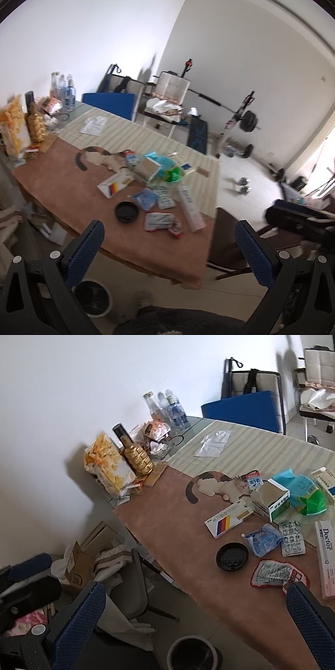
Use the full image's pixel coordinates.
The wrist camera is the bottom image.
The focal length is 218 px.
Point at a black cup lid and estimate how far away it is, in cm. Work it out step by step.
Position in the image: (232, 556)
Endpoints: (215, 557), (248, 557)
Span in the image = 248 - 215 = 33 px
True span ≈ 9.2 cm
Distance = focal length · true span / span in the image = 218 · 9.2 / 33 = 60.8 cm
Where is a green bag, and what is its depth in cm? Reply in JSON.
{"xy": [311, 501], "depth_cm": 54.2}
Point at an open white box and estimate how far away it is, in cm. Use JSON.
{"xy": [268, 498], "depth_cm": 57.0}
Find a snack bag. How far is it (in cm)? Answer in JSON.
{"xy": [107, 467], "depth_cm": 85.0}
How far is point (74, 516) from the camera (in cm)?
103.2
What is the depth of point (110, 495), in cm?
101.1
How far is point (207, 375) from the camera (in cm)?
112.0
